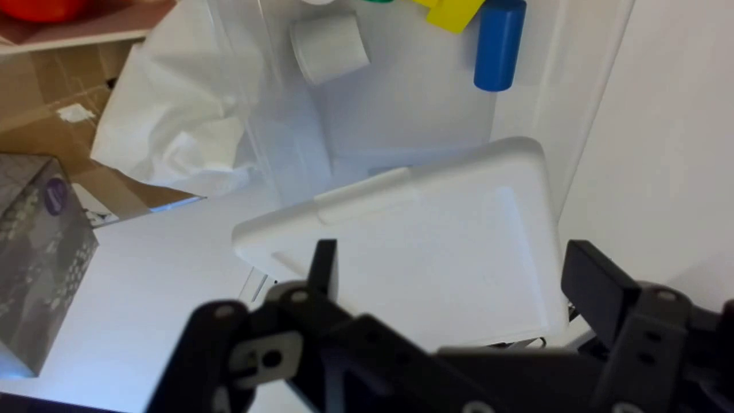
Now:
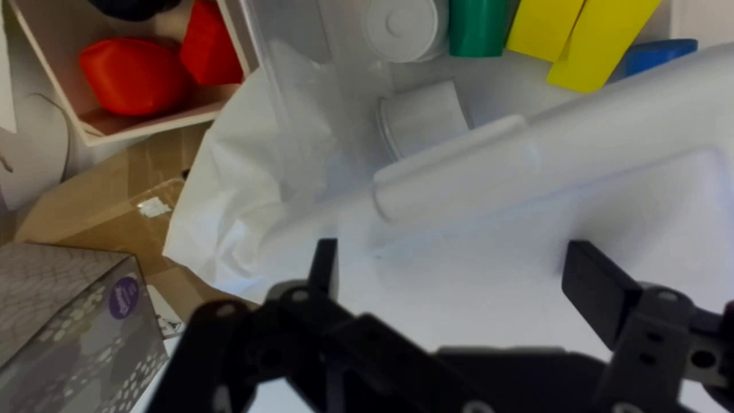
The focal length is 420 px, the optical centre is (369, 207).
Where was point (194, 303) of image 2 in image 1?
[124, 198]
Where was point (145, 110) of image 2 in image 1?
[56, 19]
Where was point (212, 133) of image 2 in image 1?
[144, 50]
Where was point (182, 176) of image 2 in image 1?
[107, 85]
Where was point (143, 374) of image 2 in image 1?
[82, 259]
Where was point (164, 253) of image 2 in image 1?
[92, 157]
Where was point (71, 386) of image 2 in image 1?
[30, 275]
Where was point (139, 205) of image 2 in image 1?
[58, 111]
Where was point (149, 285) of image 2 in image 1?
[74, 184]
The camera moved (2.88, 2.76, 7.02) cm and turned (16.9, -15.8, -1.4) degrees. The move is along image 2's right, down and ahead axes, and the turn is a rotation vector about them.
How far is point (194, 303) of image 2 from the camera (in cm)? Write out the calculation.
In image 1: (124, 198)
Lens distortion: small
With the camera's turn undone = (124, 198) rotated by (-16.9, 15.8, 1.4) degrees = (255, 315)
Parallax in x = 255 - 194 = 61 px
Pixels from centre = 255 - 369 = -114 px
Depth = (focal length * move right - pixels from centre * move ahead) / parallax = (420 * 2.88 - (-114) * 7.02) / 61 = (1209.6 - (-800.28)) / 61 = 2009.88 / 61 = 32.9 cm
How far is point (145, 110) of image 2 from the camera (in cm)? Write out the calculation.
In image 1: (56, 19)
Lens distortion: small
With the camera's turn undone = (56, 19) rotated by (-16.9, 15.8, 1.4) degrees = (227, 165)
Parallax in x = 227 - 145 = 82 px
Pixels from centre = 227 - 369 = -142 px
Depth = (focal length * move right - pixels from centre * move ahead) / parallax = (420 * 2.88 - (-142) * 7.02) / 82 = (1209.6 - (-996.84)) / 82 = 2206.44 / 82 = 26.9 cm
